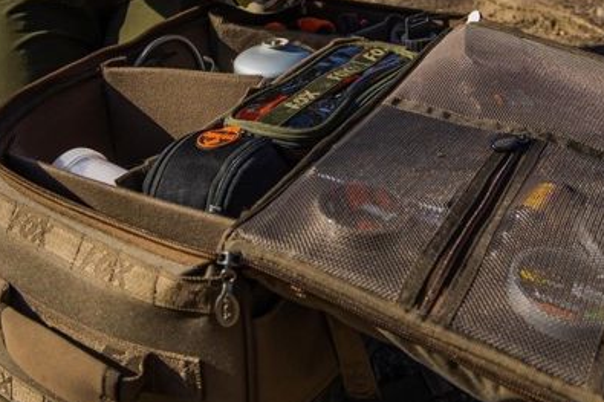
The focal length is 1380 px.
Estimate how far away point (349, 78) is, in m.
1.297
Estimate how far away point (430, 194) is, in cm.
111.3
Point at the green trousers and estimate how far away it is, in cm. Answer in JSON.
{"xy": [34, 28], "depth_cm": 157.0}
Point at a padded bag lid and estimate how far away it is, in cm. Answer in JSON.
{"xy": [525, 234], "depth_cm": 108.6}
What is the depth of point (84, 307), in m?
1.143
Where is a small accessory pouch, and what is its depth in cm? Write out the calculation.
Location: (323, 92)
Edges: (227, 124), (413, 52)
Size in pixels = √((413 − 227)² + (124 − 52)²) = 199 px
Actual size ≈ 18.4 cm
Depth = focal length × actual size / size in pixels = 1380 × 18.4 / 199 = 127.6 cm
